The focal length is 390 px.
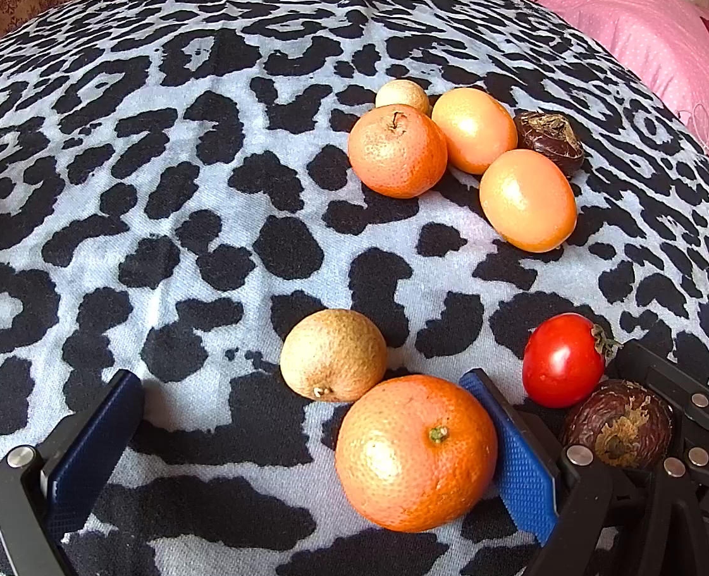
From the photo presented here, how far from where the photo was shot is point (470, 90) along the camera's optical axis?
0.504 feet

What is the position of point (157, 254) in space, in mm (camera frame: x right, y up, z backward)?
(-71, 12, -128)

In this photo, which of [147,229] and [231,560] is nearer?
[231,560]

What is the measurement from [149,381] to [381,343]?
7.0 centimetres

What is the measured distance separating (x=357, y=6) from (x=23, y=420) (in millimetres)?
339

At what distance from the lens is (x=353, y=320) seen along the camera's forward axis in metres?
0.104

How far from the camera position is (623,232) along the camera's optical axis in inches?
6.42

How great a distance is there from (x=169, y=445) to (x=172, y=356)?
2.8 cm

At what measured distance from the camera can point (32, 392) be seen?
0.305 ft

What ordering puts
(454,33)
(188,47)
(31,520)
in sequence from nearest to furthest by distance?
(31,520)
(188,47)
(454,33)

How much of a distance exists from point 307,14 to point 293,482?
309 millimetres

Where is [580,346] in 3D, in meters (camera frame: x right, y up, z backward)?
(0.067, -0.018, -0.100)

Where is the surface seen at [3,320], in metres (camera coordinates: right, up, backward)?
(-0.131, -0.015, -0.103)

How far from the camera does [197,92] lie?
0.604 ft

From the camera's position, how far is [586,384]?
10.0 centimetres

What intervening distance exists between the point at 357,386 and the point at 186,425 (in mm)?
50

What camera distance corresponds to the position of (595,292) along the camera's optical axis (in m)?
0.142

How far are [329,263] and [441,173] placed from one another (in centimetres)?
5.8

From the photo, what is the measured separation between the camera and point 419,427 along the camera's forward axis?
80 mm

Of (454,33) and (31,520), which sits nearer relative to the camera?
(31,520)

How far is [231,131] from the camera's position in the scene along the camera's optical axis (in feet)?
0.550

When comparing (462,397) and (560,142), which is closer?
(462,397)

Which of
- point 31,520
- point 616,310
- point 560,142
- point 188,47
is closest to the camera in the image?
point 31,520
